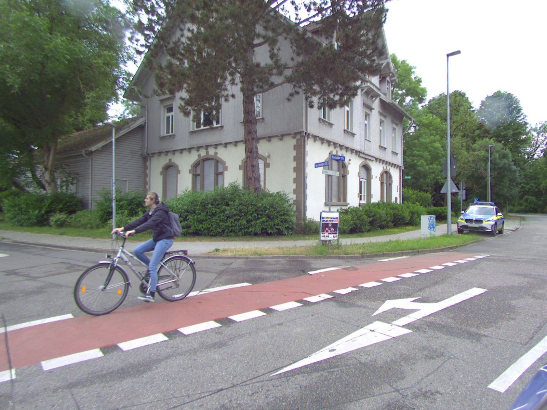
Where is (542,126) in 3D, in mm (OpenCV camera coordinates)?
(46528, -13003, 57894)

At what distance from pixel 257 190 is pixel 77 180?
14304mm

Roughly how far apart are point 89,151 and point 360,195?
17544 millimetres

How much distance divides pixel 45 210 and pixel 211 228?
12.0 metres

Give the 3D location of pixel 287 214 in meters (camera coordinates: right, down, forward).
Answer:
(0.56, 0.36, 13.99)

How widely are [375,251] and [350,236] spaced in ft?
14.2

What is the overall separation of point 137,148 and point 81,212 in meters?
6.02

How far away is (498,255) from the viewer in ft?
33.5

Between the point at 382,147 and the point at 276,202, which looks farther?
the point at 382,147

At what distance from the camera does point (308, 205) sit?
16716 mm

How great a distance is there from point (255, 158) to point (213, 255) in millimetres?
5793

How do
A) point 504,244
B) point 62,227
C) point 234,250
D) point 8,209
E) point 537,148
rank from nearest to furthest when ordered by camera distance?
point 234,250 → point 504,244 → point 62,227 → point 8,209 → point 537,148

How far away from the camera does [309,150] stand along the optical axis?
16.8 metres

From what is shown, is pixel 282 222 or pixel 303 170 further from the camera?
pixel 303 170

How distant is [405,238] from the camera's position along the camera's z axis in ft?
45.6

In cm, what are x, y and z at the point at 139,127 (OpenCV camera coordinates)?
(-933, -522, 2385)

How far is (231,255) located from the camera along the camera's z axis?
9882 mm

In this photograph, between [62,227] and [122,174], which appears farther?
[122,174]

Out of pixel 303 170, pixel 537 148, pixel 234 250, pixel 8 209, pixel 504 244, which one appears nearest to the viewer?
pixel 234 250

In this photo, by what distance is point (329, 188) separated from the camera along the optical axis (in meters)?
18.8

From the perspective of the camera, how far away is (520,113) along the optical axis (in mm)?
54671

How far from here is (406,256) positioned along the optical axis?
1022cm

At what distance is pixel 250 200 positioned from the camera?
1373cm
